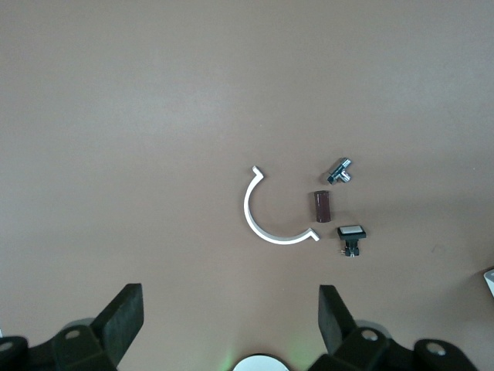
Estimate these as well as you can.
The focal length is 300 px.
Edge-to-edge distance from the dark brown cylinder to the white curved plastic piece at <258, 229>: 22 mm
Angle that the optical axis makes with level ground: 79 degrees
